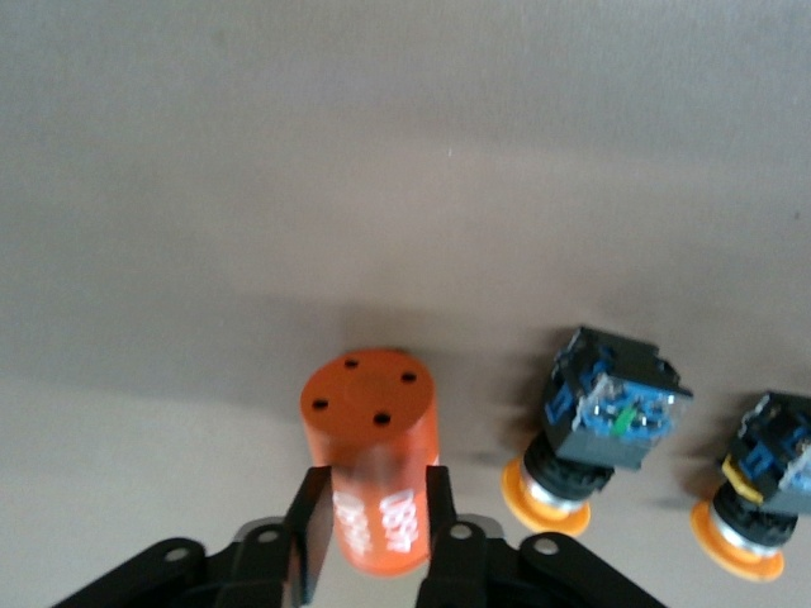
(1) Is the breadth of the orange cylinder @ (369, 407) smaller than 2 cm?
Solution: no
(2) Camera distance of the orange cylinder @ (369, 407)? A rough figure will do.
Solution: Depth: 16 cm.
